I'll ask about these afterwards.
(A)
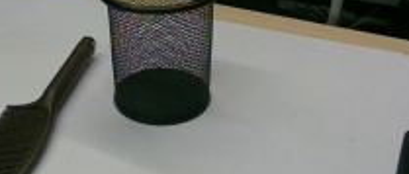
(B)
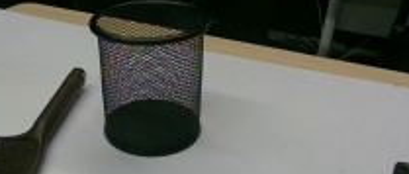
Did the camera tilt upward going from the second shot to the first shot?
No.
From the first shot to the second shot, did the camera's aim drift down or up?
Up.
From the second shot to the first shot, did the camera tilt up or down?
Down.
